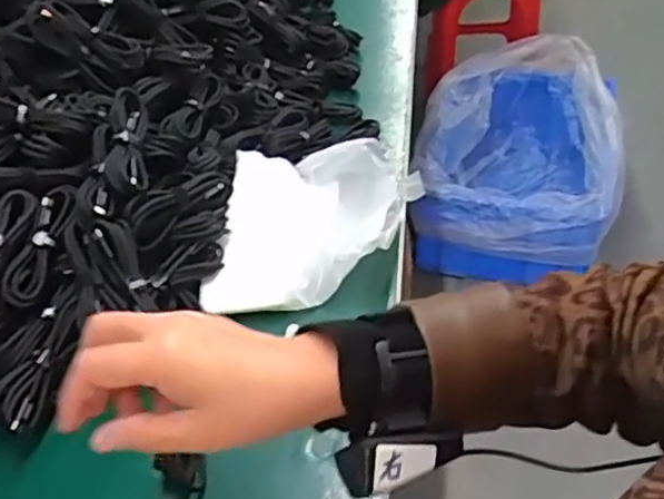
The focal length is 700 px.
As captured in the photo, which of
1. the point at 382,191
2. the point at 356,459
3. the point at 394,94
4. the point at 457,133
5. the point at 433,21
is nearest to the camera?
the point at 356,459

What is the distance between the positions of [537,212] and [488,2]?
843 millimetres

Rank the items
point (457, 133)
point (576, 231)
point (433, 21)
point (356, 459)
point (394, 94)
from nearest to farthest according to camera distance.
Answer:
point (356, 459)
point (394, 94)
point (576, 231)
point (457, 133)
point (433, 21)

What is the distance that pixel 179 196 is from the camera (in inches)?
22.99

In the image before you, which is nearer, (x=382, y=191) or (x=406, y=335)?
(x=406, y=335)

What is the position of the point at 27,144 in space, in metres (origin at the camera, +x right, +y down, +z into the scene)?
(-0.250, -0.086, 0.579)

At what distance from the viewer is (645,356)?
36.3 centimetres

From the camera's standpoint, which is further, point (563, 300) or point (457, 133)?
point (457, 133)

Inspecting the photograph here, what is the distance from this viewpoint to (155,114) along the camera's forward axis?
74.6 centimetres

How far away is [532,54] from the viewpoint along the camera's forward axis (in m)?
1.842

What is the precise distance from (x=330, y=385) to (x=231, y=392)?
0.163ft

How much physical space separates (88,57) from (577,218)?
1.056m

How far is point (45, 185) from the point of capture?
0.570 metres

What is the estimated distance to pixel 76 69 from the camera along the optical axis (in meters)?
0.674

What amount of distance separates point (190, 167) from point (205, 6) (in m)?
0.228

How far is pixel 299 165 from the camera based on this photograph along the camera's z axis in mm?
694

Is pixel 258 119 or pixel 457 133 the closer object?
pixel 258 119

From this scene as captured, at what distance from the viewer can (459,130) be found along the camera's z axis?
171.7 centimetres

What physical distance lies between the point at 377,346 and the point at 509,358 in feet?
0.244

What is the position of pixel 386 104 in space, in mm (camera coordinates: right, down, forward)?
(63, -167, 818)

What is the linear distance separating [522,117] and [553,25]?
696 millimetres

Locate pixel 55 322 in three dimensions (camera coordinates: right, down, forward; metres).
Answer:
(-0.212, 0.056, 0.531)

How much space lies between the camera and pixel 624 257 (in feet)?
6.853
